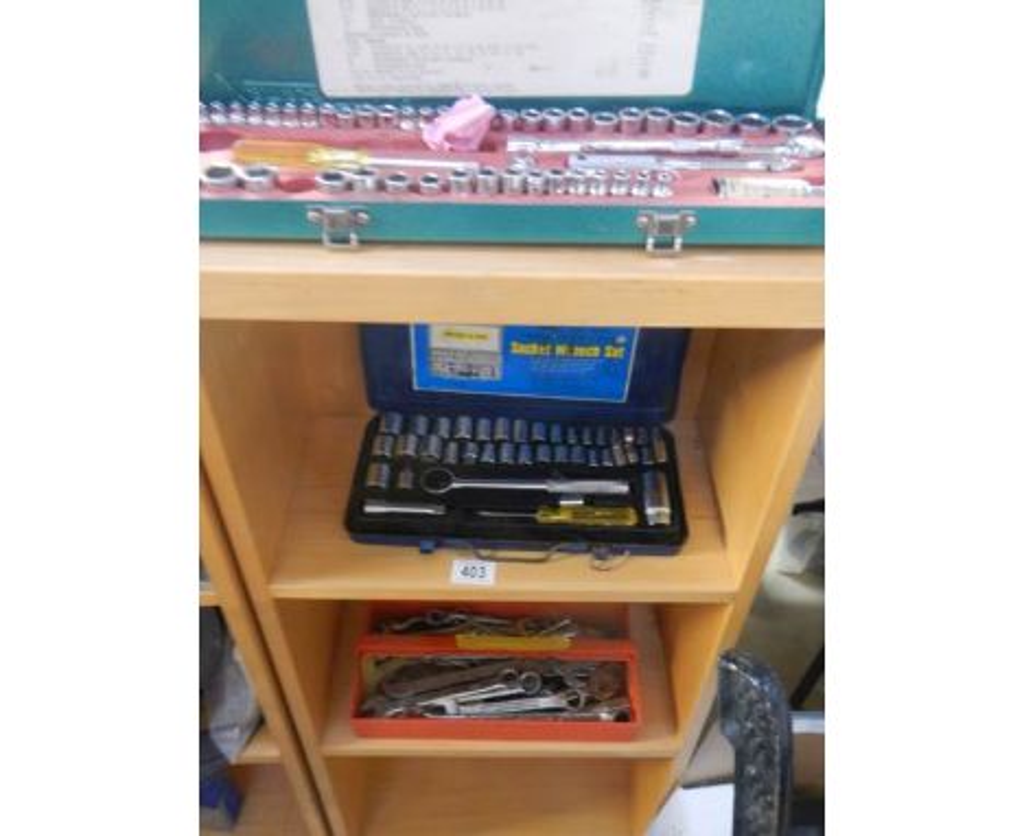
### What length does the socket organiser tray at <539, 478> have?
about 0.313 metres

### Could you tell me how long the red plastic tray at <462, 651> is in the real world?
about 0.306 metres

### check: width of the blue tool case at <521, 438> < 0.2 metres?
no

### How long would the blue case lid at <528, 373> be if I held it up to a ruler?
about 0.313 metres

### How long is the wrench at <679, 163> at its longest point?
about 0.169 metres

